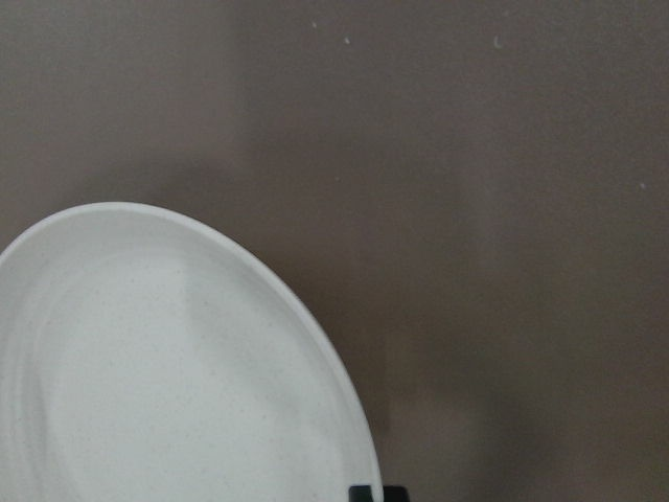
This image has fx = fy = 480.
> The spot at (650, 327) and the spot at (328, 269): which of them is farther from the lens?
spot at (328, 269)
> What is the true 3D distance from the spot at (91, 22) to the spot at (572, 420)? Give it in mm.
252
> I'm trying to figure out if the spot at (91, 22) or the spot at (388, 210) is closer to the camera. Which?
spot at (388, 210)
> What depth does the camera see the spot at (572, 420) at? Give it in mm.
163
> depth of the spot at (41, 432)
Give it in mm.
229
